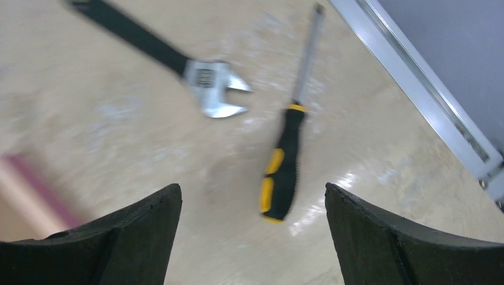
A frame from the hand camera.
Which way is the adjustable wrench at (205, 77) from the gripper, left or right? left
Does the ray from the fingers go within 22 mm of the black-and-yellow screwdriver at (279, 178)? no
If the end effector travels 30 mm straight along where it's pointed, does it stop short of the black-and-yellow screwdriver at (279, 178)? yes
What is the remaining forward travel for the fingers to reach the adjustable wrench at (205, 77)? around 118 mm
